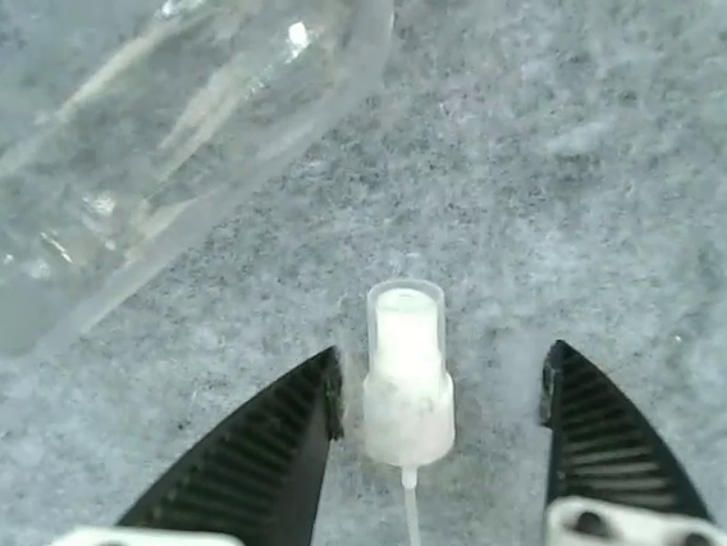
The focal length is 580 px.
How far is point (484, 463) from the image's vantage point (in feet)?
0.53

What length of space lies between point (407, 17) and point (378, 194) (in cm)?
3.6

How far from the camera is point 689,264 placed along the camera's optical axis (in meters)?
0.13

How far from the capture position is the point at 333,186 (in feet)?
0.42

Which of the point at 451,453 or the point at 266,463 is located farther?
the point at 451,453

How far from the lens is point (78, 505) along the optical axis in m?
0.18

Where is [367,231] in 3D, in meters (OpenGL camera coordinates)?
(0.001, 0.010, -0.133)

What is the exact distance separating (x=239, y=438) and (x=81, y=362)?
74mm

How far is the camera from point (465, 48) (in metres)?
0.12

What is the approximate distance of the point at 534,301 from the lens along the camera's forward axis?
0.457 feet

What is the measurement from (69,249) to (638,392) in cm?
14.6

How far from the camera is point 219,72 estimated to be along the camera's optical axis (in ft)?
0.39

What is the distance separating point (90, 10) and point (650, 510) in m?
0.13

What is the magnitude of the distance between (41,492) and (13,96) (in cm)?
11.7

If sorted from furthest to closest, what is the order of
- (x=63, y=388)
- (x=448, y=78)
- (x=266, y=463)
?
(x=63, y=388) → (x=448, y=78) → (x=266, y=463)

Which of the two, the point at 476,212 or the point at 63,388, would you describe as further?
the point at 63,388

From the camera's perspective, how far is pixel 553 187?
0.13m

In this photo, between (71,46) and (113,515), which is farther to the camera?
(113,515)

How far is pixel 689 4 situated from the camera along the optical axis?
0.360 feet

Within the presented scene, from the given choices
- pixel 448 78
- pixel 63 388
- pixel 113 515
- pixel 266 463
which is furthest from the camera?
pixel 113 515

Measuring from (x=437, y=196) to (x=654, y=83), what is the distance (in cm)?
4.9

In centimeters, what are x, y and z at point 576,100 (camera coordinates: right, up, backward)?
(4.4, 3.5, -11.8)

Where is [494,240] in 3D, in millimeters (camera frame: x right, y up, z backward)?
(30, 8, -133)
